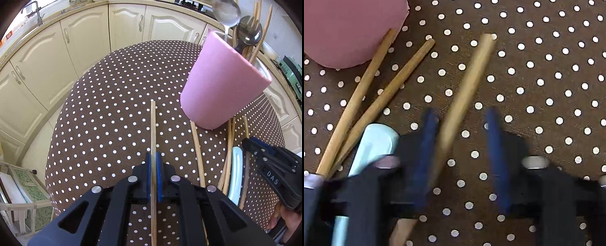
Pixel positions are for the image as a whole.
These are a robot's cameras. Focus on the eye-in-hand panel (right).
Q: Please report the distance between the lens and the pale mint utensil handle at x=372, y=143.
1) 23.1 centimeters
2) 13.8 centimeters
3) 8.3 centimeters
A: 2) 13.8 centimeters
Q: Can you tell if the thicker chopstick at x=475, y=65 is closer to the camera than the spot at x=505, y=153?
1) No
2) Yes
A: 1) No
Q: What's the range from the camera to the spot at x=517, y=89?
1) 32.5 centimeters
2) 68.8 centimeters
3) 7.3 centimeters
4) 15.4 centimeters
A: 4) 15.4 centimeters
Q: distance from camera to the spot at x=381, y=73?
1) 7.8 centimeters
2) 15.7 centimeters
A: 2) 15.7 centimeters
